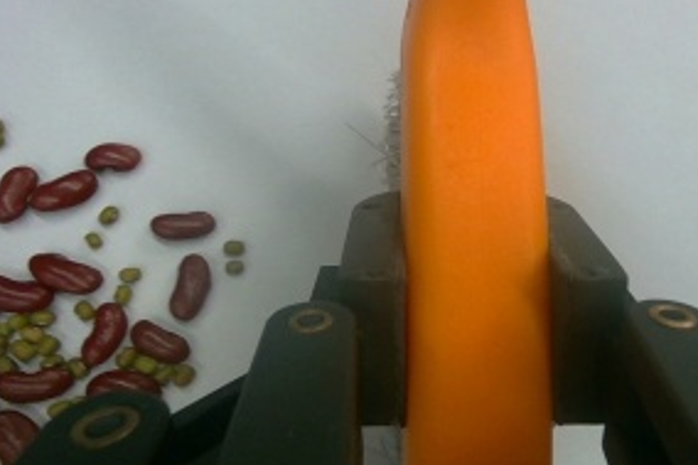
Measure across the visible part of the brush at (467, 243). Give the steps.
True size: about 1.9 cm
Opposite edges: (404, 244), (547, 243)
Apparent size = sqrt((547 - 404)^2 + (244 - 243)^2) = 143 px
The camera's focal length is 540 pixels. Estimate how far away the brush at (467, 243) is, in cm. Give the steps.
Distance from the camera = focal length * true size / apparent size = 540 * 1.9 / 143 = 7.2 cm
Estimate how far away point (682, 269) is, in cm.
19.3
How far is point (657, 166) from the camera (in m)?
0.204
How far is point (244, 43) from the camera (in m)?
0.168
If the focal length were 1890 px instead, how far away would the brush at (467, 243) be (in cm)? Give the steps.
Distance from the camera = focal length * true size / apparent size = 1890 * 1.9 / 143 = 25.1 cm
